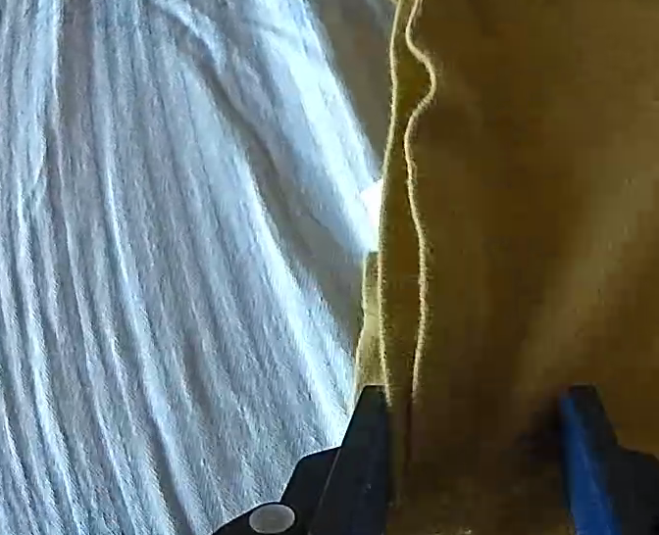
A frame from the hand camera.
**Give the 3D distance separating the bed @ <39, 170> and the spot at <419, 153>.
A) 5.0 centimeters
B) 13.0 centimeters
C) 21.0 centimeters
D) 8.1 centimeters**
B

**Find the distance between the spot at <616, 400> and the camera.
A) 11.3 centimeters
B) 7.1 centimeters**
A

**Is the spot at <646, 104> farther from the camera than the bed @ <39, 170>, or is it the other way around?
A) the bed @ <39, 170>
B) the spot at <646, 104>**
A

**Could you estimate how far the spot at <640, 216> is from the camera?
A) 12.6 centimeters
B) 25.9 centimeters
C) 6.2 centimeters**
A

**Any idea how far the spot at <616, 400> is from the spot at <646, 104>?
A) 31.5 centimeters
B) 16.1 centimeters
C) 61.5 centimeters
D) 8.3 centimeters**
D

